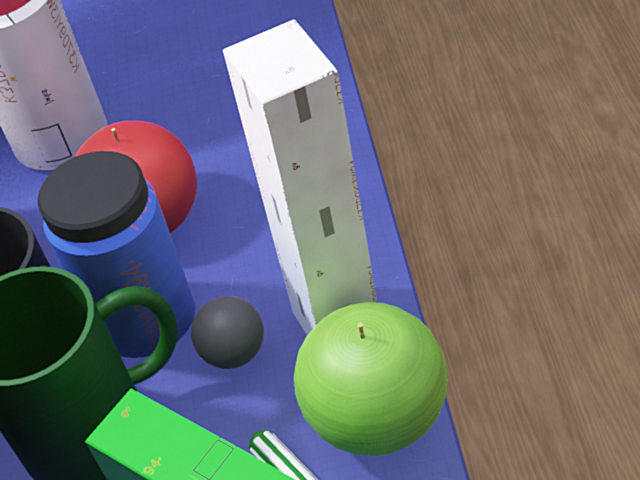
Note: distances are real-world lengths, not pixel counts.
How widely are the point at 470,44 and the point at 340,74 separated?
132.9cm

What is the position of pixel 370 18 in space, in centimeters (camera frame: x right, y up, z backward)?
(9.9, 43.5, -220.3)

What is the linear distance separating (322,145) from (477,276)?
123.1 cm

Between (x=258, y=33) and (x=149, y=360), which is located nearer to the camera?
(x=149, y=360)

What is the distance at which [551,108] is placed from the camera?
6.441 feet

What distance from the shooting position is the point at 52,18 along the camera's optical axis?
726 mm

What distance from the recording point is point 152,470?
0.528 m

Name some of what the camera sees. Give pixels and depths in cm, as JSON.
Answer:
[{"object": "ball", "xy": [227, 332], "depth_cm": 63.7}, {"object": "jar", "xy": [115, 242], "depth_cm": 60.4}]

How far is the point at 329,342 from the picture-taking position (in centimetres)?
57.8

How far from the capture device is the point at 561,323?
1661mm

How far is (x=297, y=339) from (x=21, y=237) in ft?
0.588

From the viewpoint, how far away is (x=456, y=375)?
1.627m

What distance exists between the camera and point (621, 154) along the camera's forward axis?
186.7cm

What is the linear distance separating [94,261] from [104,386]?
0.069m

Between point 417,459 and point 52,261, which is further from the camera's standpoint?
point 52,261

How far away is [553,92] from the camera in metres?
1.989

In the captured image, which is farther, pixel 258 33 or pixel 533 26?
pixel 533 26

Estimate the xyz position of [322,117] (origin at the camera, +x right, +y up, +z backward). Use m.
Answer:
(0.001, 0.058, -0.527)
